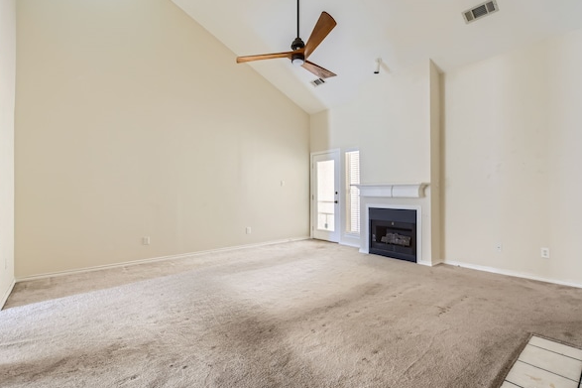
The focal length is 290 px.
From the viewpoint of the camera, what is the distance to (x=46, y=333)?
222cm

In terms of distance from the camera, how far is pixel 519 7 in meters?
3.16

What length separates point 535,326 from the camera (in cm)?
224

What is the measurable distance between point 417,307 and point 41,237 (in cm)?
446

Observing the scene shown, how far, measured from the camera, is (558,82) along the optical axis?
11.0 ft

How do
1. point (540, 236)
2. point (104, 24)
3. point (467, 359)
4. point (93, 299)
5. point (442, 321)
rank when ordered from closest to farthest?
1. point (467, 359)
2. point (442, 321)
3. point (93, 299)
4. point (540, 236)
5. point (104, 24)

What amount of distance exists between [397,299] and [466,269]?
5.87 feet

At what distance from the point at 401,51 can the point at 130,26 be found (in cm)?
403

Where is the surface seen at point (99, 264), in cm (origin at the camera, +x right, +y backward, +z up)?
(-266, -404, -98)

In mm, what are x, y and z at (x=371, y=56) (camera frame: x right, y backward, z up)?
(1256, -4461, 2152)

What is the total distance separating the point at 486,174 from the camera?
12.9ft

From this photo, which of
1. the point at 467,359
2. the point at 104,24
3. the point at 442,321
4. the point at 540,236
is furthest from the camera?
the point at 104,24

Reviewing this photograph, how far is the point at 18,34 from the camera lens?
3517 mm

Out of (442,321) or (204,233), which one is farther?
(204,233)

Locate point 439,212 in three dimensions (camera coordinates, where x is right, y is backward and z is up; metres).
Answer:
(2.26, -4.34, -0.28)

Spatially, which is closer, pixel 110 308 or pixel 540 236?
pixel 110 308

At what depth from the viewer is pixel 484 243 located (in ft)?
12.9

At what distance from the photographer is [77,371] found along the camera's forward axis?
1.73 m

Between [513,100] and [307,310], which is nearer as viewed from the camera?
[307,310]

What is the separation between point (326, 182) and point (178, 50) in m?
3.73

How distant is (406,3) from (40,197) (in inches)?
203

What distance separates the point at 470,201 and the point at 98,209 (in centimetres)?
523

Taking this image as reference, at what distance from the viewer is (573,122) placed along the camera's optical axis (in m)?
3.24
